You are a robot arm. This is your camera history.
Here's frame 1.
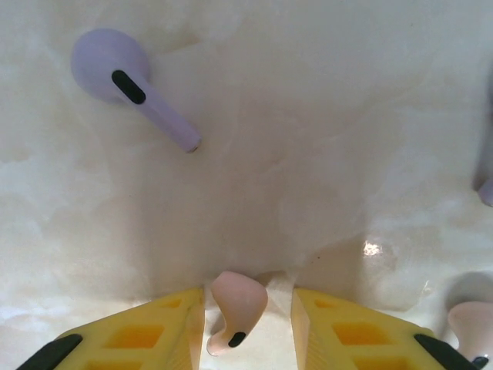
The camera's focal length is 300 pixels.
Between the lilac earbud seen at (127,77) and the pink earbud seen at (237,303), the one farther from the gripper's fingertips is the lilac earbud.
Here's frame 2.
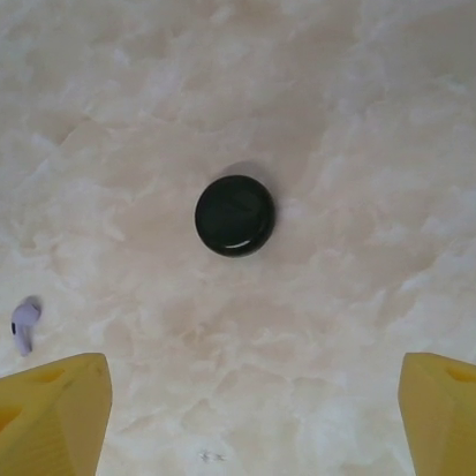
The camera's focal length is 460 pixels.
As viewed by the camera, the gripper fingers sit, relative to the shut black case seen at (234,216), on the right.
